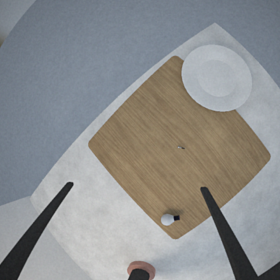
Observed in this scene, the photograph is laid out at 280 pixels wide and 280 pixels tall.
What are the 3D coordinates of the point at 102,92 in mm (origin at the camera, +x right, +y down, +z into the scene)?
(-359, -459, 1407)

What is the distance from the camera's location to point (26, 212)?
17.54 inches

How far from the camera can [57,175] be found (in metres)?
0.443

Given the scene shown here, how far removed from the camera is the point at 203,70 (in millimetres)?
318

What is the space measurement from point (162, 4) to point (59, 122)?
1755 millimetres

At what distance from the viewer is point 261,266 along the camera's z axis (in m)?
0.262

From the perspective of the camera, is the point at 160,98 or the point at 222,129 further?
the point at 160,98

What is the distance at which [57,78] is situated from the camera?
62.32 inches

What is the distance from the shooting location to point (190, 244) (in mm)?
333

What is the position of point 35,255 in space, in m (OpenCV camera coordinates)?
(-0.375, 0.399, 0.348)

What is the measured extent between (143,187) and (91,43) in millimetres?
1728

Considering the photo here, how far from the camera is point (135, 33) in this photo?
4.326 ft

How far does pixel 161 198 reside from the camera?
35.2cm

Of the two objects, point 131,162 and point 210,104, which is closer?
point 210,104

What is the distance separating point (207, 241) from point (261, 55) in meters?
1.599

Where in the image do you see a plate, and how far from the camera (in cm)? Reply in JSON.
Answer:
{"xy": [217, 77], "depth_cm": 31.0}

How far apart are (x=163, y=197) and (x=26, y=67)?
271.4 cm

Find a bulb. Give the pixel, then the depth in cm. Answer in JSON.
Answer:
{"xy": [169, 219], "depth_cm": 32.2}
